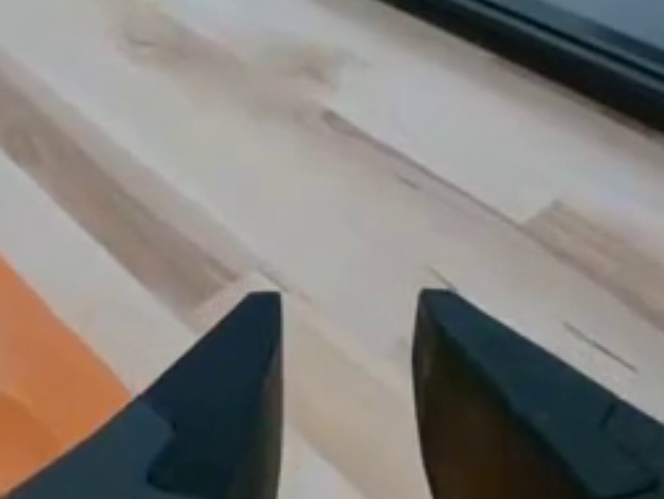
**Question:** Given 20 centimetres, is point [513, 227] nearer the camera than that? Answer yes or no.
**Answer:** no

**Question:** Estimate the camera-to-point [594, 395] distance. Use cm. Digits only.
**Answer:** 7.9

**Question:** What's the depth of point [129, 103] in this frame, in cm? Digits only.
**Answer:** 42.3

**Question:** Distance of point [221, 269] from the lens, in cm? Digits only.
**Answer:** 34.1

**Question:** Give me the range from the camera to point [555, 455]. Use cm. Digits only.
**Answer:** 6.8

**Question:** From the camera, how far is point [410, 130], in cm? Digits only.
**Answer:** 40.6

